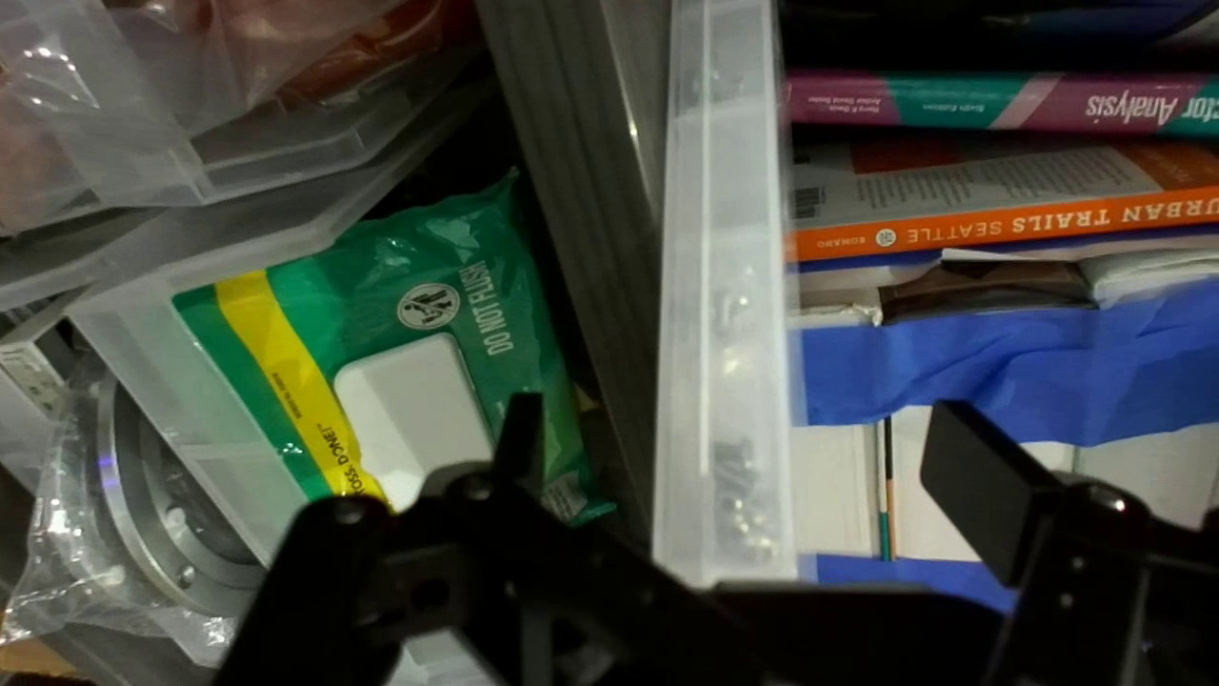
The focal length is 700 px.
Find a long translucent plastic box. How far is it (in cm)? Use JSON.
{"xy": [724, 286], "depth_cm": 14.0}
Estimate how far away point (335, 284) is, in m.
0.314
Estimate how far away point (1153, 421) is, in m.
0.274
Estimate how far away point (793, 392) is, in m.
0.140
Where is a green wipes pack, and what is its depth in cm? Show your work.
Pixel: (421, 313)
Edge pixels: (268, 438), (556, 344)
Span in pixels = sqrt((556 - 268)^2 + (438 - 344)^2) = 303 px
Real span ≈ 14.3 cm
Depth = focal length * real span / span in pixels = 700 * 14.3 / 303 = 33.0 cm
